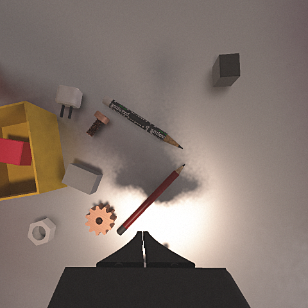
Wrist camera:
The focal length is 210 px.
- Find the depth of the bolt at (97, 122). Tell me briefly.
- 30.2 cm, roughly.
- Looking at this photo, what's the depth of the gear at (97, 222)? Tell me briefly.
- Roughly 29.6 cm from the viewpoint.
- How distant is the plug at (68, 98) from the marker at (139, 120)? Tell me briefly.
- Straight line: 10.6 cm.
- the depth at the marker at (139, 120)? Tell me briefly.
- Around 30.3 cm.
- Length of the straight line joining the gear at (97, 222) and the block at (82, 178)? Tell me briefly.
- They're about 6.6 cm apart.
- i need the depth for the bin at (4, 176)
Tell me briefly.
- 30.8 cm or so.
- what is distance between the bin at (4, 176) and the bolt at (97, 122)
Tell me briefly.
- Just about 16.6 cm.
- Judging from the image, how far is the pen at (150, 201) from the nut at (36, 234)? Tell me briefly.
- Straight line: 17.7 cm.
